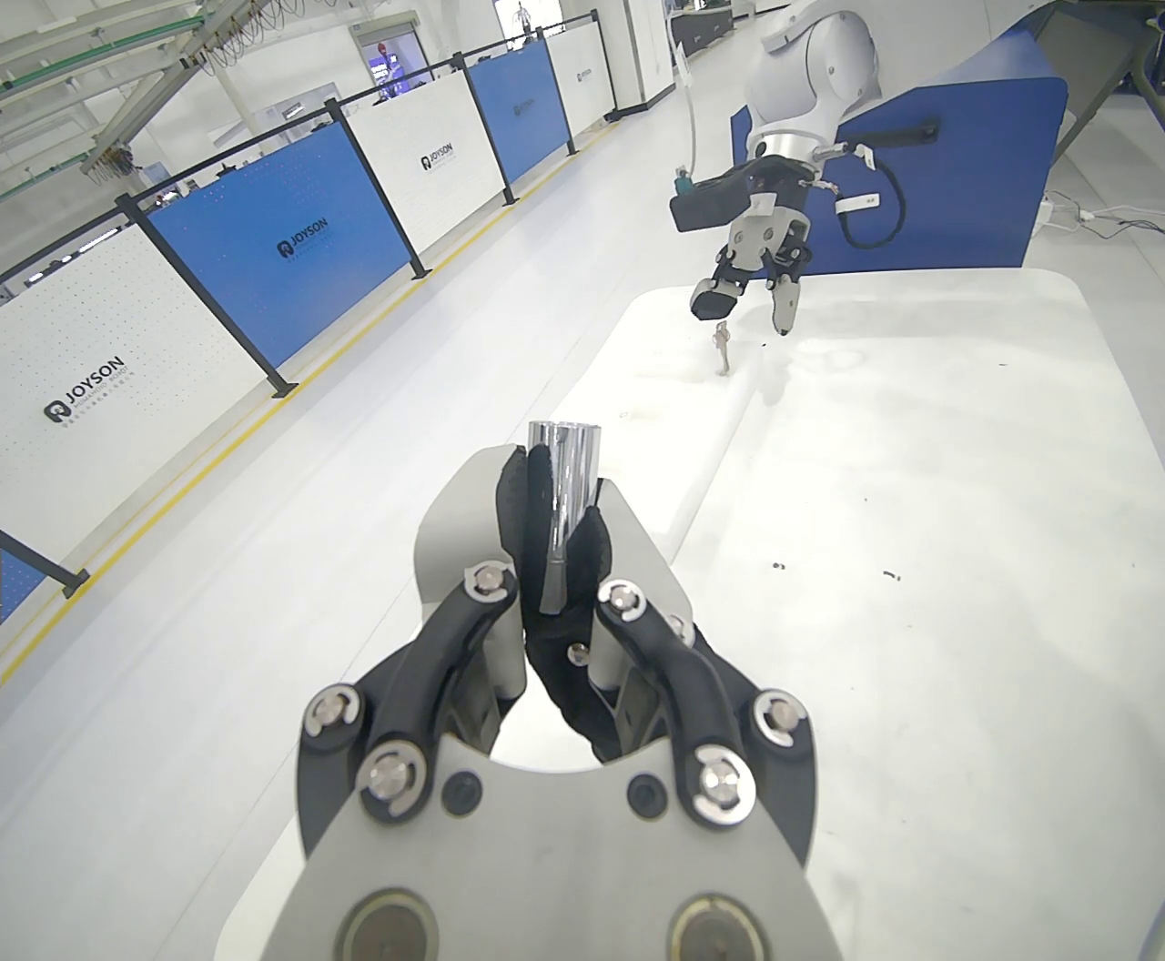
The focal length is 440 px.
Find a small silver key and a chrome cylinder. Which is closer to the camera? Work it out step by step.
Small silver key: at (722, 335), depth ~ 51.0 cm
Chrome cylinder: at (572, 445), depth ~ 11.7 cm
Compare the depths: 11.7 < 51.0
Closer to the camera: chrome cylinder
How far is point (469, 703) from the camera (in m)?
0.080
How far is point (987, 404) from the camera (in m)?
0.408
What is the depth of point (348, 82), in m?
4.189
